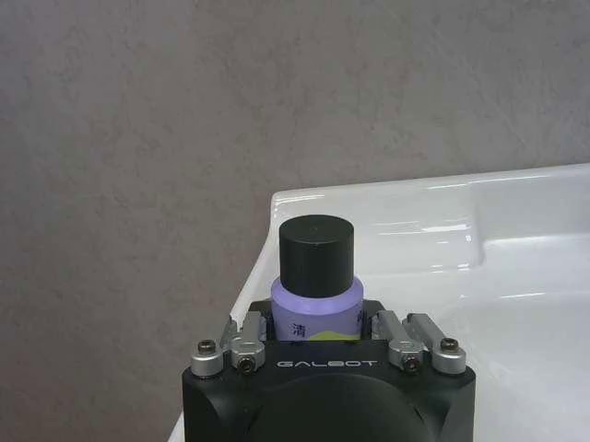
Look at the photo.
The z-distance from the camera to the black cap at [315, 277] is sixteen centimetres.
In camera coordinates, pixel [532, 343] has a depth of twenty-seven centimetres.
Seen from the camera, pixel [222, 233] lies at a depth of forty-seven centimetres.
Of pixel [159, 56] and pixel [308, 326], the one sitting further away is pixel [159, 56].
